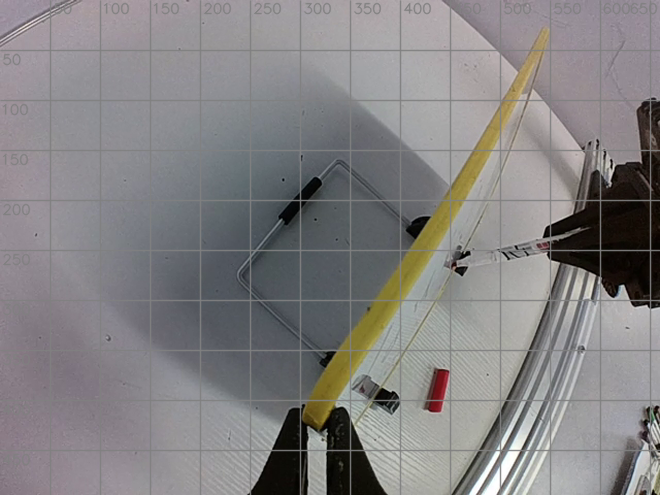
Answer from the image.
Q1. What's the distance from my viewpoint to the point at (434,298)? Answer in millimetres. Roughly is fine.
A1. 325 mm

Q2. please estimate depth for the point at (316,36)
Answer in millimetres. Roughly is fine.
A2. 403 mm

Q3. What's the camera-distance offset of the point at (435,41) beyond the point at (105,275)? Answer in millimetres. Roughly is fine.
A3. 255 mm

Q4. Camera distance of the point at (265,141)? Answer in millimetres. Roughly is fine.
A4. 325 mm

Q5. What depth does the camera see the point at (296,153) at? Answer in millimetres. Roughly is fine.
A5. 332 mm

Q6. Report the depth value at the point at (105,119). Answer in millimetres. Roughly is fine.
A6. 278 mm

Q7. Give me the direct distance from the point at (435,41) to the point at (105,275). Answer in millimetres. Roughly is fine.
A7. 566 mm

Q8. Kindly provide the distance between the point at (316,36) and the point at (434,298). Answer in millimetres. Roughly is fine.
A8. 349 mm

